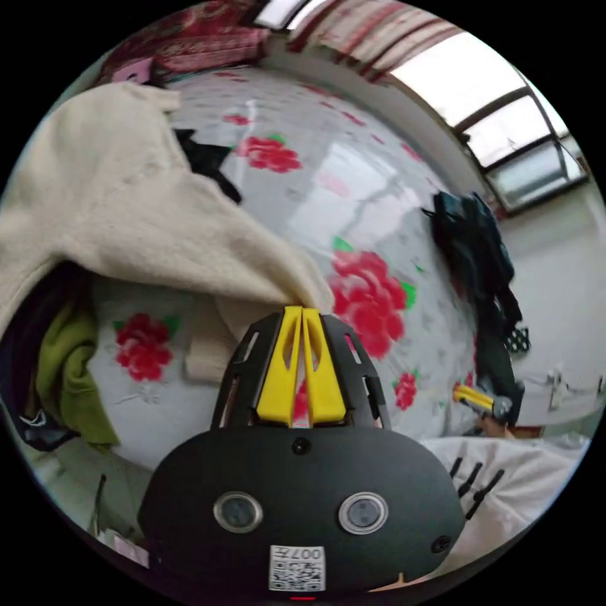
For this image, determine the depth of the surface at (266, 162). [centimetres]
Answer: Depth: 23.3cm.
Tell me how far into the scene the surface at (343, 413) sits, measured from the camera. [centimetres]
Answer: It's 6.1cm away.
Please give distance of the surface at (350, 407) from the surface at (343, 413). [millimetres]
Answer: I get 4mm.
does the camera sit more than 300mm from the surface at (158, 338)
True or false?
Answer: False.
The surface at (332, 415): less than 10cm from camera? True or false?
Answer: True.
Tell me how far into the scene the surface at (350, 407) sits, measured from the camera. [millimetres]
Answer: 63mm or so.
